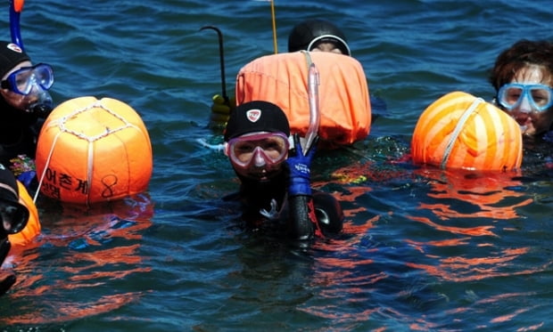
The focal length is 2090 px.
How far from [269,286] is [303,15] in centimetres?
1567

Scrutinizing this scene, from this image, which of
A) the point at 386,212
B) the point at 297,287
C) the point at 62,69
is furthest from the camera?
the point at 62,69

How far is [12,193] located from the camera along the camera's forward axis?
11160 millimetres

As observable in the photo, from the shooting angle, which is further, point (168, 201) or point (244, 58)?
point (244, 58)

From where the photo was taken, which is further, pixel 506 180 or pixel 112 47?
pixel 112 47

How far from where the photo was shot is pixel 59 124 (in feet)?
50.2

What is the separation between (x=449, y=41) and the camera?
88.4ft

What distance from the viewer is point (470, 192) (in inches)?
645

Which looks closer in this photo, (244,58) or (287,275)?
(287,275)

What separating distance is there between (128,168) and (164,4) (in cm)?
1466

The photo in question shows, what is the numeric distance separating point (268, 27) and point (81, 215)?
12883 millimetres

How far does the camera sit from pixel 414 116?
2176 cm

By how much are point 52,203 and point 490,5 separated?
14.7 meters

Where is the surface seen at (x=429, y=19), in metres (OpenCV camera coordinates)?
(2.09, -2.02, 28.67)

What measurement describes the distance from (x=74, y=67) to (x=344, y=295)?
1278cm

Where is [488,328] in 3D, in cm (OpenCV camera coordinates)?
(119, 92, 1177)

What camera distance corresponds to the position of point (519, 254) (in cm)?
1410

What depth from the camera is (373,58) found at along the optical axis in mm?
25659

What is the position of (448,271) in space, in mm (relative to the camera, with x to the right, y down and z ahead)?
(1106, 678, 13485)

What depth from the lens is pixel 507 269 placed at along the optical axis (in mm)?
13540

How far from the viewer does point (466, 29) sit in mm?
27688

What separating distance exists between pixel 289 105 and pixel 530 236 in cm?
284

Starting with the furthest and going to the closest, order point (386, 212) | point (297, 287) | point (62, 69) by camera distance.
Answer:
point (62, 69) → point (386, 212) → point (297, 287)
